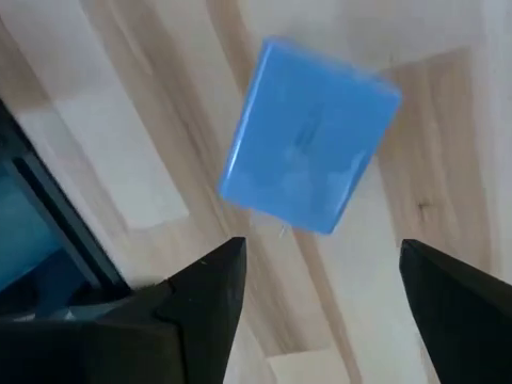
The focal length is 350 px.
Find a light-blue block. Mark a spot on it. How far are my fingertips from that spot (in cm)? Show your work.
Where the fingertips would meet: pixel (325, 254), depth: about 10.9 cm
Light-blue block: pixel (307, 134), depth: about 10.6 cm
Ahead = object depth - fingertip depth = 10.6 - 10.9 = -0.3 cm
Right of the fingertips: about -0.6 cm
Down from the fingertips: about -3.7 cm
Total distance = sqrt(ahead^2 + right^2 + down^2) = sqrt((-0.3)^2 + (-0.6)^2 + (-3.7)^2) = 3.8 cm
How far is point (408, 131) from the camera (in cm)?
13.0
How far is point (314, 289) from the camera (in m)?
0.17
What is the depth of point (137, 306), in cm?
6.4
